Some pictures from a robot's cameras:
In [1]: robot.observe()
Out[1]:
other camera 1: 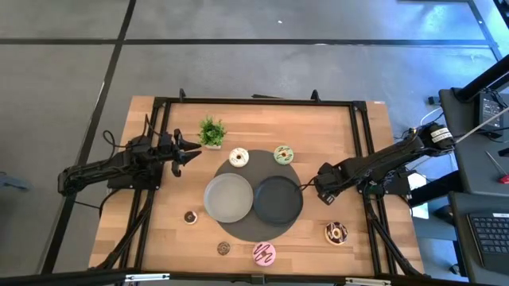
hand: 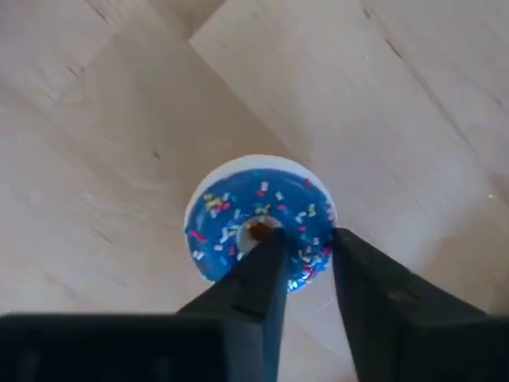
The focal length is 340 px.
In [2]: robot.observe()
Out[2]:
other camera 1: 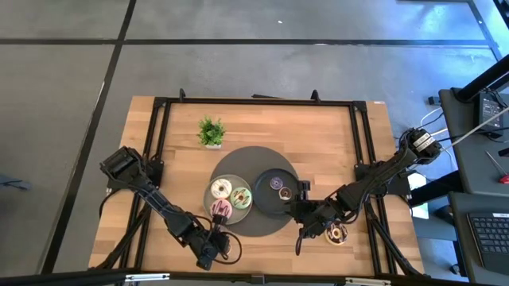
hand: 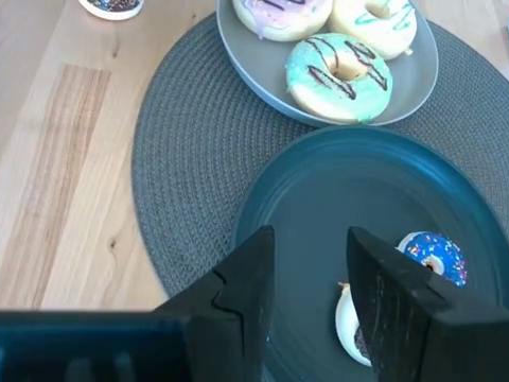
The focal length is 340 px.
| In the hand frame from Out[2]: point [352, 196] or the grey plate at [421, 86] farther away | the grey plate at [421, 86] |
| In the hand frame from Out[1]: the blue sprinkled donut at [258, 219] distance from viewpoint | 0.098 m |
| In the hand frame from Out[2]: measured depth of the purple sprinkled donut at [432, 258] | 0.218 m |
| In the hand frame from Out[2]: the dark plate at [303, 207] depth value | 0.238 m |
